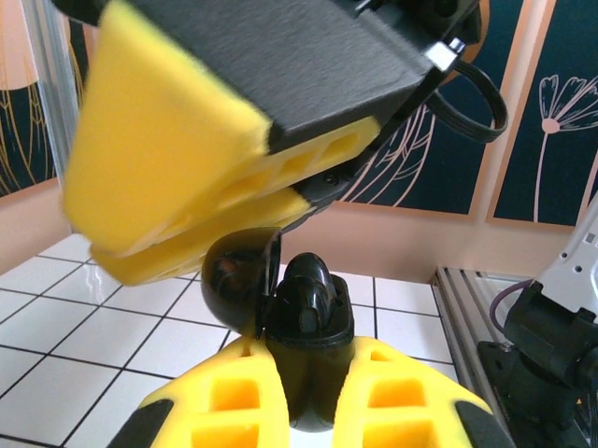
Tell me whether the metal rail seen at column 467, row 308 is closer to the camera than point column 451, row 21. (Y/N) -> N
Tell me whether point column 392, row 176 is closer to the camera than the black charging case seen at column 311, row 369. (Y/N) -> N
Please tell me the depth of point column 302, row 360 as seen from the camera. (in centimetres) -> It's about 7.8 cm away.
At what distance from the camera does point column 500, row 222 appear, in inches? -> About 25.9 in from the camera.
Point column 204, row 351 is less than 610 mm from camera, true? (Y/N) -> Y
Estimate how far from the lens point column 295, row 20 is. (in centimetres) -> Close to 6.7 cm.
